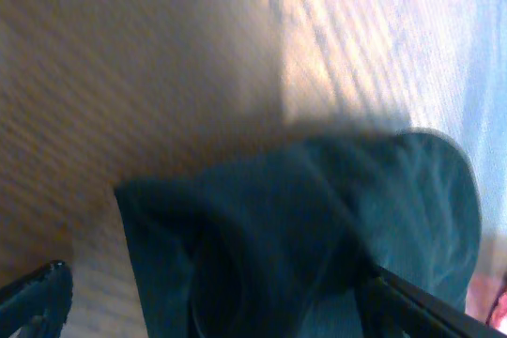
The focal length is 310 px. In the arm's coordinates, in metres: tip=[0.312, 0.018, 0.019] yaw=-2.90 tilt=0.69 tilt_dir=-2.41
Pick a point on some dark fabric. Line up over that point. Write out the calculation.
Dark fabric: at (254, 235)
Spot straight below the gripper: (170, 251)
Offset right in the image ≈ 0.025 m
Offset up in the image ≈ 0.007 m
Image right, in the arm's axes = (cos(yaw), sin(yaw)) = (cos(-2.90), sin(-2.90)) = (-0.971, -0.239)
Image up, in the arm's axes = (-sin(yaw), cos(yaw)) = (0.239, -0.971)
Move = offset right × image right + offset up × image up = 0.025 × (-0.971, -0.239) + 0.007 × (0.239, -0.971) = (-0.023, -0.013) m
Goal = tip + move = (0.312, 0.018) + (-0.023, -0.013) = (0.289, 0.005) m
Length of the move = √((-0.023)² + (-0.013)²) = 0.026 m
Already lined up (within 0.02 m)? 0.026 ≥ 0.02, so no
